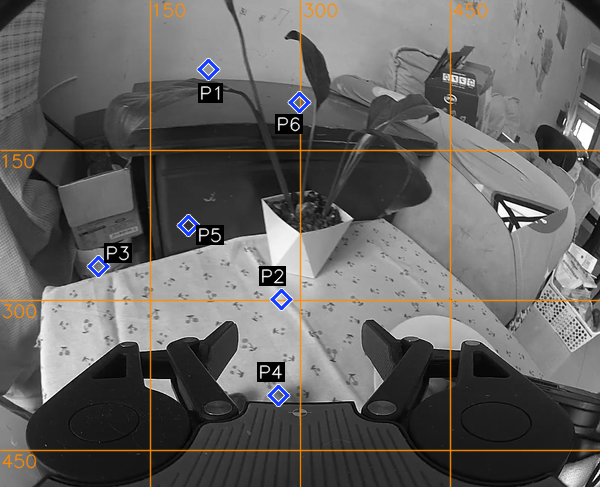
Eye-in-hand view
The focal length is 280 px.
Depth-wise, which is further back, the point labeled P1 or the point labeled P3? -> the point labeled P1
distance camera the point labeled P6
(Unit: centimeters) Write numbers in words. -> forty-one centimetres
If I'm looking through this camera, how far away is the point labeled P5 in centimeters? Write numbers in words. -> thirty-three centimetres
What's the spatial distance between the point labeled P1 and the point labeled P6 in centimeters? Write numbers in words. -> thirty centimetres
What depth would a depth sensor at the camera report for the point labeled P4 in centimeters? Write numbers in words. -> twenty-two centimetres
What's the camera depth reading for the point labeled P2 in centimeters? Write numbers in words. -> thirty-three centimetres
